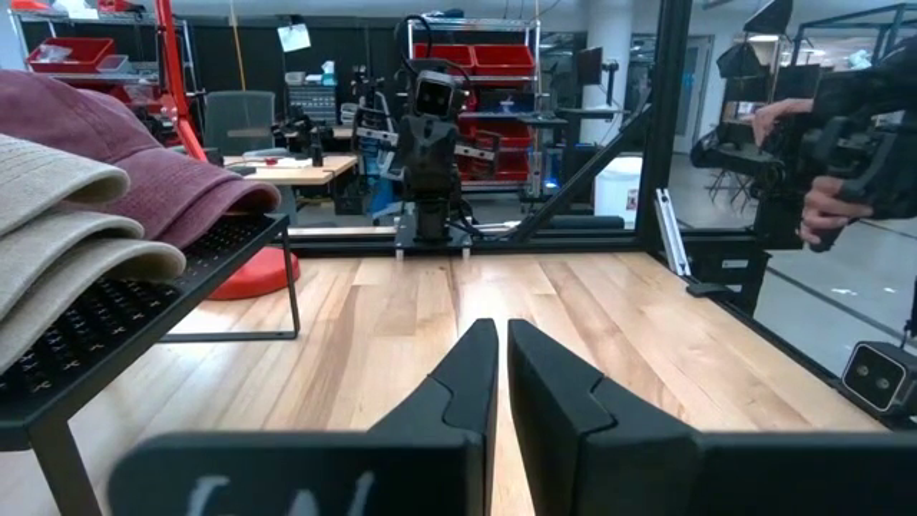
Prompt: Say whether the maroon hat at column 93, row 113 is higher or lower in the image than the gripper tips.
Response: Higher

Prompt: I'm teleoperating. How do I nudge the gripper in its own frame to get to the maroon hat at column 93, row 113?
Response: 294 mm left / 42 mm up / 273 mm forward

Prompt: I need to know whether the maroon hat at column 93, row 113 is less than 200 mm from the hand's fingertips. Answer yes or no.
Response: No

